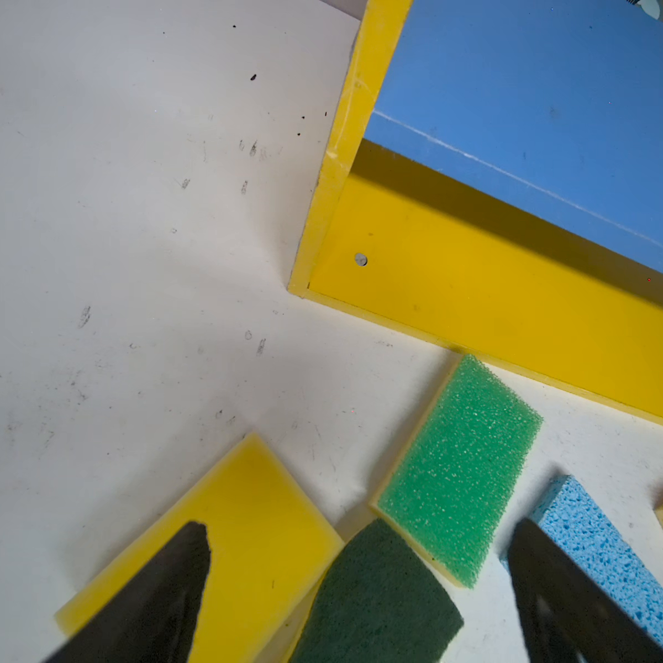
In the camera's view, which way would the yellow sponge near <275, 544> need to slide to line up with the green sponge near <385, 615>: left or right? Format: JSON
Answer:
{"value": "right"}
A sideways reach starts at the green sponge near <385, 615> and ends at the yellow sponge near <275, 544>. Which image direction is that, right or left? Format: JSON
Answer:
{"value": "left"}
